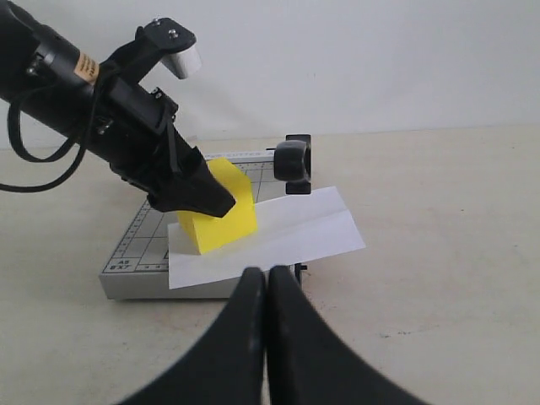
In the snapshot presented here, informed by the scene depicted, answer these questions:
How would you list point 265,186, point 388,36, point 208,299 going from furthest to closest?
point 388,36
point 265,186
point 208,299

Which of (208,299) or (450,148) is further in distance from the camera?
(450,148)

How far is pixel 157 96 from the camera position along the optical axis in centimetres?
32.4

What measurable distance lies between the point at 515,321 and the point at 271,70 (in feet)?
1.478

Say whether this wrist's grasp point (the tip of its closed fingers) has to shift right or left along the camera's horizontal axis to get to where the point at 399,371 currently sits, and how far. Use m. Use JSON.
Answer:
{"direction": "right", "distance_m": 0.097}

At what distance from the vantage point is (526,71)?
0.594 meters

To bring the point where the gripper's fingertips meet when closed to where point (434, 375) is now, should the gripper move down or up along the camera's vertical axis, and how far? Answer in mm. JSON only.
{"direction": "down", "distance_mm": 106}

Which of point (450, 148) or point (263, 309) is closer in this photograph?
point (263, 309)

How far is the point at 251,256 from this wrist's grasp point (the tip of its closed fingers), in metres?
0.261

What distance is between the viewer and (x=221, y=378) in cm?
6.6

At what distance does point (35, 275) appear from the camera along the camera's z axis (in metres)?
0.449

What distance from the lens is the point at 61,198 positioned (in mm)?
586

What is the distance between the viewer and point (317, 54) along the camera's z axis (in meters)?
0.610

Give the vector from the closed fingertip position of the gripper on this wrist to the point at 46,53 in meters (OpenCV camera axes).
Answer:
(-0.136, -0.113, 0.138)

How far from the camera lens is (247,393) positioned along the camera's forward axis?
0.061 meters

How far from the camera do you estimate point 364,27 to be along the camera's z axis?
22.97 inches

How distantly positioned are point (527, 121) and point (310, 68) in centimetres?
33.9

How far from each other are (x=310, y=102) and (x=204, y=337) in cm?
59.8

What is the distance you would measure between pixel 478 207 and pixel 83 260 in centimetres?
44.4

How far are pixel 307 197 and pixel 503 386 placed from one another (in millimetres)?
234

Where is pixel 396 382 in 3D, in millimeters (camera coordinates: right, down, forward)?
(92, 143, 304)

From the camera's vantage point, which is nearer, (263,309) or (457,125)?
(263,309)

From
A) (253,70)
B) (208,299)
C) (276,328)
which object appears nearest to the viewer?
(276,328)

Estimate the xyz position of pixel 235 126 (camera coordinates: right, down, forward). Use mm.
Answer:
(-55, -96, 688)

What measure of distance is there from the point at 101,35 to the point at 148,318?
0.447 m

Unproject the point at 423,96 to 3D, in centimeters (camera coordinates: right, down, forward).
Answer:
(23.2, -13.3, 62.9)

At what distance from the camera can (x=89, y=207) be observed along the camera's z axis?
1.830 feet
